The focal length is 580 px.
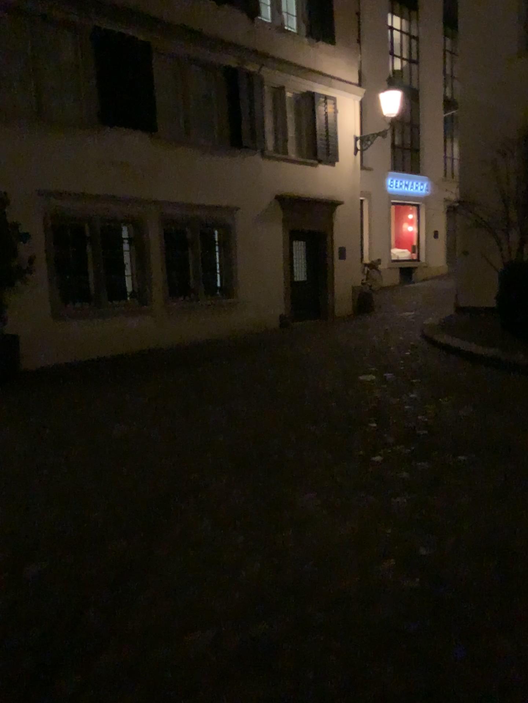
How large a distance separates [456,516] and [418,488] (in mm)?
379

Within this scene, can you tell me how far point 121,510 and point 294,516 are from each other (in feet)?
3.23

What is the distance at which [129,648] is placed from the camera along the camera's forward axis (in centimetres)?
209

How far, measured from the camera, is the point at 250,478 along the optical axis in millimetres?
3586

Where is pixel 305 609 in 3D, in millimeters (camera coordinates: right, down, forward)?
(164, 1027, 2227)

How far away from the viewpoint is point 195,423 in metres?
4.89

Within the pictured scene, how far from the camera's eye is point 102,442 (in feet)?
14.9

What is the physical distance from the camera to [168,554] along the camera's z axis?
2.73m

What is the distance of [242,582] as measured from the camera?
245 centimetres

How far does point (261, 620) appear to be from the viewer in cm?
218

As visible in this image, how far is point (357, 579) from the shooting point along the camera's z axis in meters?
2.41

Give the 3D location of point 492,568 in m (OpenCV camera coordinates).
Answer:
(0.96, 0.94, 2.42)

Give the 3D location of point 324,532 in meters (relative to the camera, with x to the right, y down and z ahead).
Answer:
(0.30, 0.93, 2.83)

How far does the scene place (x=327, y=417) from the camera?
4789 mm
